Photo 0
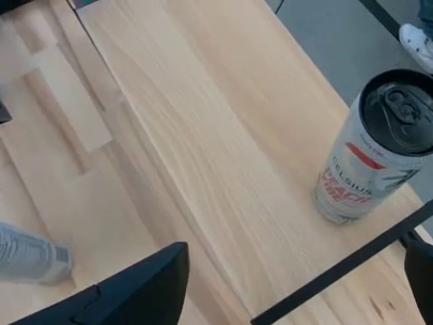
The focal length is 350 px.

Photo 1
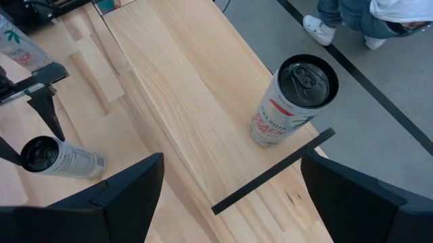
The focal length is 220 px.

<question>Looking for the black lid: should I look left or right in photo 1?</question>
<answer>left</answer>
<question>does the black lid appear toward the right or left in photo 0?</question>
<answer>right</answer>
